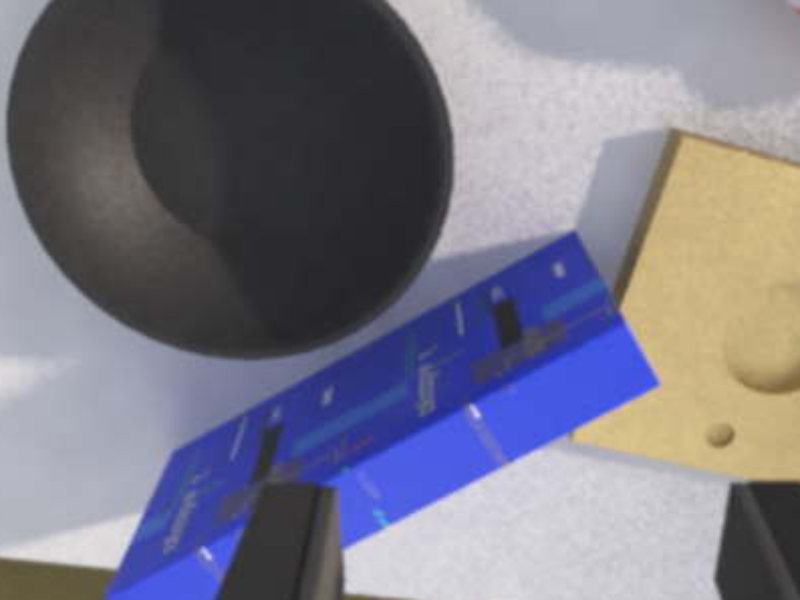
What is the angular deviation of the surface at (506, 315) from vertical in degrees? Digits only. 0
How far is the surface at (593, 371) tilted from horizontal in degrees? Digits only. 0
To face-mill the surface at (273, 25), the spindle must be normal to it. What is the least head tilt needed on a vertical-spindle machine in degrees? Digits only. 0
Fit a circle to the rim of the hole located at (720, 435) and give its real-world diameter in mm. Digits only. 12
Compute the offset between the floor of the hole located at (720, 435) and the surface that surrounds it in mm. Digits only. 4
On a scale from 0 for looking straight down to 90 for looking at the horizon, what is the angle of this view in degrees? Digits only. 23
